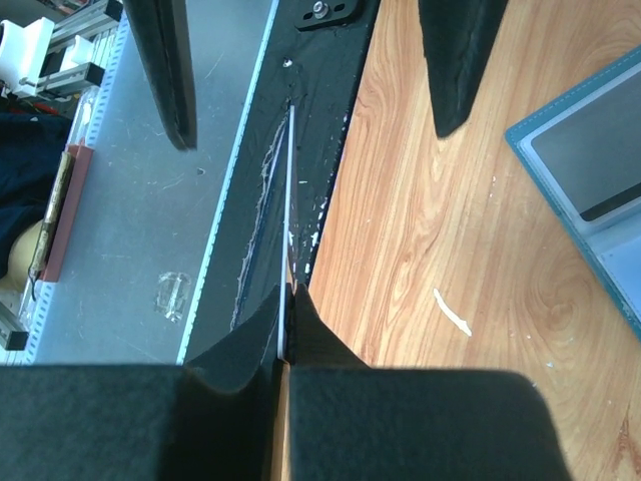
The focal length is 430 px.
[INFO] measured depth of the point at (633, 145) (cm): 20.6
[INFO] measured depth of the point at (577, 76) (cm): 24.0
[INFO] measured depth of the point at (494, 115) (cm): 26.4
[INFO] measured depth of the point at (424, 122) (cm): 29.4
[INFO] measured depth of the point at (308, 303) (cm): 12.1
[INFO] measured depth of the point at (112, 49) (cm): 65.7
